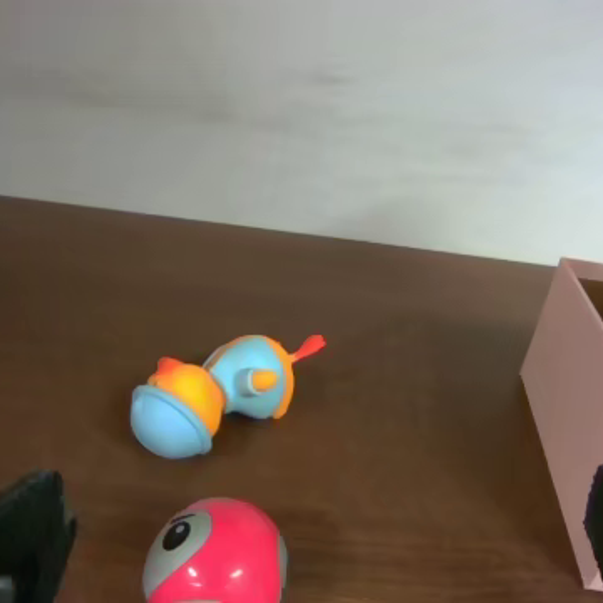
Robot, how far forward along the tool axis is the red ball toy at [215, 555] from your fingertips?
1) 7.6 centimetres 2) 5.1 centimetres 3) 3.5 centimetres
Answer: 1) 7.6 centimetres
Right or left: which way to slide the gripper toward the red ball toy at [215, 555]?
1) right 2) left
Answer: 2) left
